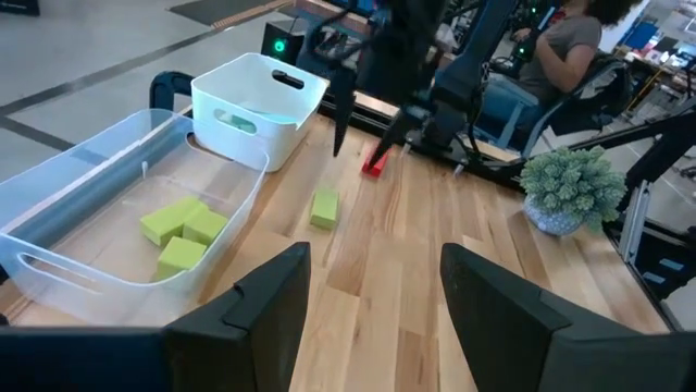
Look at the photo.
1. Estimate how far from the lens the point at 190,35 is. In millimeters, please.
~2944mm
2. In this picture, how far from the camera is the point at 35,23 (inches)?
~90.2in
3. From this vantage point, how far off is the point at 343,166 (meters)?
~0.543m
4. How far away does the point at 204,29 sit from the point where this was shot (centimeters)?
~314.7cm
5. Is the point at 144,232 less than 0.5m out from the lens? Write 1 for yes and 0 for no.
1
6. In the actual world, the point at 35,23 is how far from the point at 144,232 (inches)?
~116.4in
